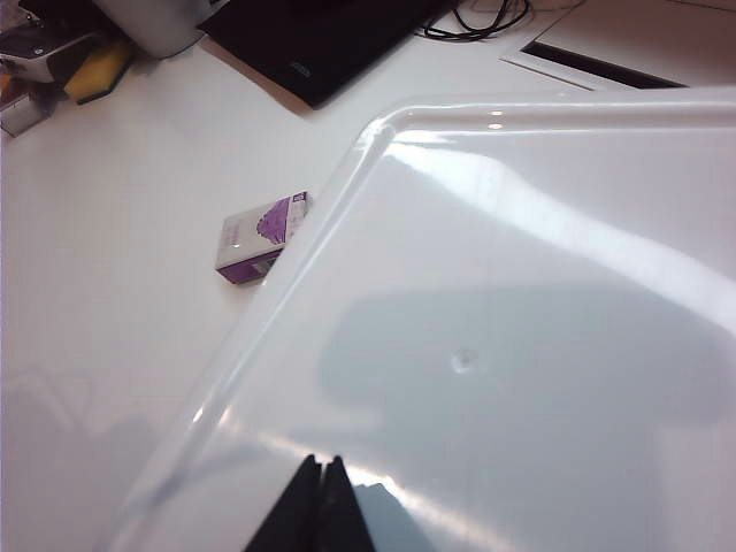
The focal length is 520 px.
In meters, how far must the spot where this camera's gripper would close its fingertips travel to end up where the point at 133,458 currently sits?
0.302

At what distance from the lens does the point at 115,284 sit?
0.472m

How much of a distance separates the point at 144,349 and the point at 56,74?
0.616m

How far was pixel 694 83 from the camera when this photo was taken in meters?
0.348

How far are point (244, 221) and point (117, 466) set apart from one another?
190 millimetres

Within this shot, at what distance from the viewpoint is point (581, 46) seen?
16.36 inches

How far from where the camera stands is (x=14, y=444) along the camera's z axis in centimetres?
39.8

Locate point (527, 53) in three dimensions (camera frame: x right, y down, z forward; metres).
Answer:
(0.127, -0.184, 0.438)

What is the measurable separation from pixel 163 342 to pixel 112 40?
0.648 meters

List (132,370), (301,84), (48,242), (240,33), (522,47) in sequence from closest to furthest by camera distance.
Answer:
(132,370), (522,47), (301,84), (48,242), (240,33)

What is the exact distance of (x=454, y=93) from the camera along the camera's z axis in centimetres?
44.4

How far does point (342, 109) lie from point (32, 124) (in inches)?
23.53

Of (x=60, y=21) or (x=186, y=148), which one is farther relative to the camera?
(x=60, y=21)

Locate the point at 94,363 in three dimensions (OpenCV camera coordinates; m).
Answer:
(-0.222, 0.071, 0.417)

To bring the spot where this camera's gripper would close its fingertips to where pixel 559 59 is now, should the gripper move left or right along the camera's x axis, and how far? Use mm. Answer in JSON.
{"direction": "right", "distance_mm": 156}

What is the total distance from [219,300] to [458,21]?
0.348 metres

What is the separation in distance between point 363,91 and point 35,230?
1.337ft

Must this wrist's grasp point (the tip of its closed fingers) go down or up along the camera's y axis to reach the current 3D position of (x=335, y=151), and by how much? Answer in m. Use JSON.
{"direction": "up", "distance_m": 0.146}

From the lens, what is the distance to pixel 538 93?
402 millimetres

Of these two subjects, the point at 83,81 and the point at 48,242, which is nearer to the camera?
the point at 48,242

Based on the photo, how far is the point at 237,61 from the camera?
0.657 m

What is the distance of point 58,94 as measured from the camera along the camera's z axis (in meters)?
0.836

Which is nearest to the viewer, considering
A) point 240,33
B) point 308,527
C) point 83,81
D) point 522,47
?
point 308,527

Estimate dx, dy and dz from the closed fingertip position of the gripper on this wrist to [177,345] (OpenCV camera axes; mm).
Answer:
(-139, 16, 297)

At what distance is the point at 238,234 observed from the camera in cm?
39.9

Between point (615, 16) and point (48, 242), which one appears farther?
point (48, 242)

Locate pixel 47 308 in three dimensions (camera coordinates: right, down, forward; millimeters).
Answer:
(-306, 32, 492)
